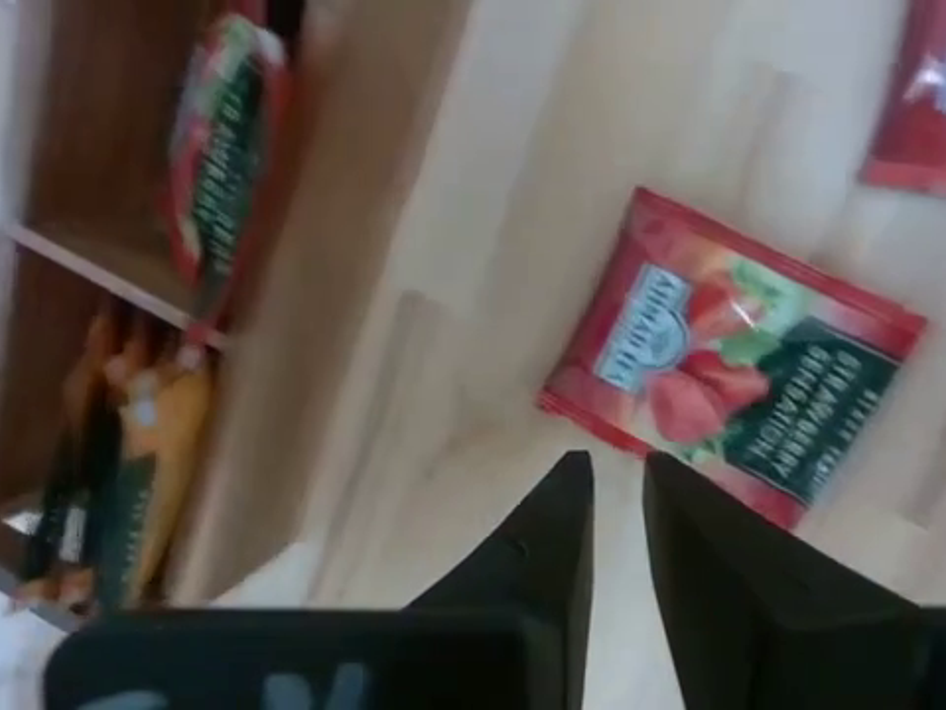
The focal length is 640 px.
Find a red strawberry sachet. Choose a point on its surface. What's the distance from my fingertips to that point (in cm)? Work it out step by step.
Where the fingertips would meet: at (616, 469), depth ~ 10.9 cm
Red strawberry sachet: at (734, 357), depth ~ 16.0 cm
Forward = object depth - fingertip depth = 16.0 - 10.9 = 5.1 cm
Right of the fingertips ~ 3.4 cm
Down from the fingertips ~ -1.9 cm
Distance = sqrt(forward**2 + right**2 + down**2) = sqrt(5.1**2 + 3.4**2 + (-1.9)**2) = 6.4 cm
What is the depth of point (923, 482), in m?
0.158
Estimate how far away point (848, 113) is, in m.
0.146
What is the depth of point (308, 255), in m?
0.150
